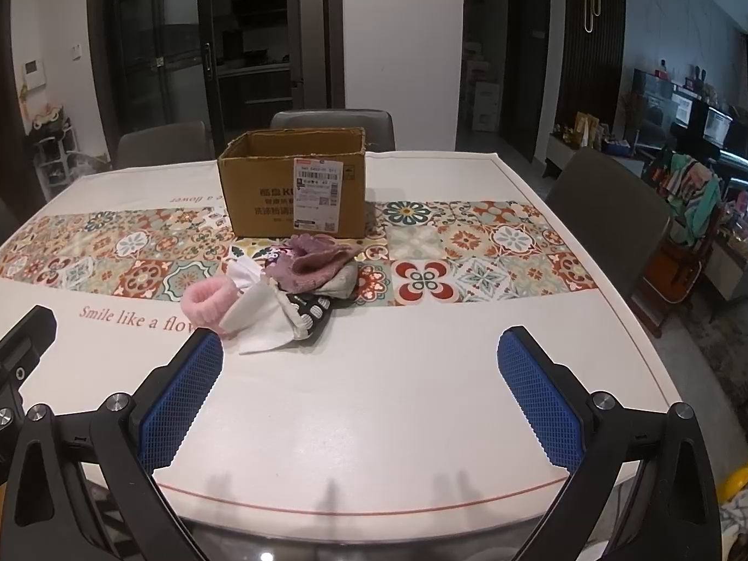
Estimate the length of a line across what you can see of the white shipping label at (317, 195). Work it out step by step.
Actual size ≈ 7.1 cm
Opposite edges: (293, 193), (339, 197)
Apparent size = √((339 − 293)² + (197 − 193)²) = 46 px
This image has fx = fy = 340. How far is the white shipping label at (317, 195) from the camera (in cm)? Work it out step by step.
Depth = focal length × actual size ÷ apparent size = 340 × 7.1 ÷ 46 = 52.5 cm
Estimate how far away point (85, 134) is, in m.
1.590
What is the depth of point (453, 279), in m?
0.465
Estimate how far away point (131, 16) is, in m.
1.329
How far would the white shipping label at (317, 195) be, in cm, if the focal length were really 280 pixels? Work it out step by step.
Depth = focal length × actual size ÷ apparent size = 280 × 7.1 ÷ 46 = 43.2 cm
